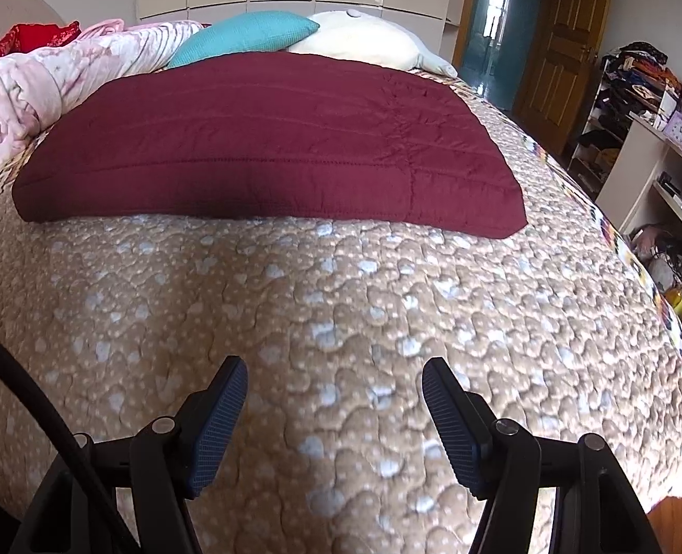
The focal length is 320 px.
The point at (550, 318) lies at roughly 0.221 m from the camera.
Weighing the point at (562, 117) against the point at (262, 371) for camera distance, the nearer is the point at (262, 371).
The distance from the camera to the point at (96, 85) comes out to 0.565 m.
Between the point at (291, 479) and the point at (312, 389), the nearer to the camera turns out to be the point at (291, 479).
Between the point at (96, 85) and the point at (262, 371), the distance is 0.928 m.
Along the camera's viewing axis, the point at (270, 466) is 0.139 m out.
